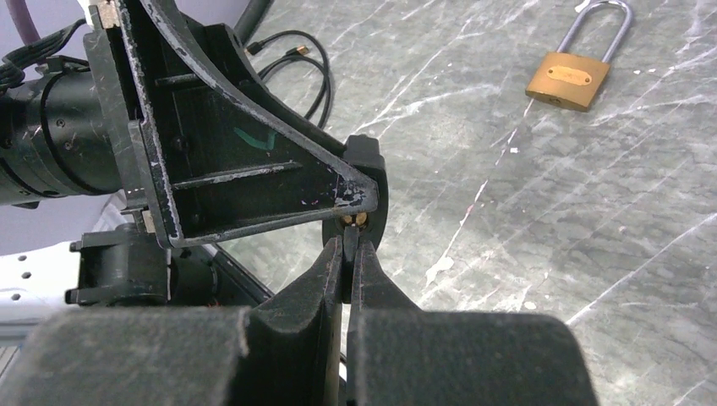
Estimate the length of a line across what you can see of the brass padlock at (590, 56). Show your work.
Real size: about 5.2 cm
Edges: (562, 41), (610, 67)
Apparent size = sqrt((610 - 562)^2 + (67 - 41)^2) = 55 px
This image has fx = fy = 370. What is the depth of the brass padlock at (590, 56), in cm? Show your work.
Distance = focal length * real size / apparent size = 370 * 5.2 / 55 = 35.0 cm
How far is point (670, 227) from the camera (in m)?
0.279
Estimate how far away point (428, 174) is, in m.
0.380
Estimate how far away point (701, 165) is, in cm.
28.2
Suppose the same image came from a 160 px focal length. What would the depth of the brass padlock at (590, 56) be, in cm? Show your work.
Distance = focal length * real size / apparent size = 160 * 5.2 / 55 = 15.1 cm
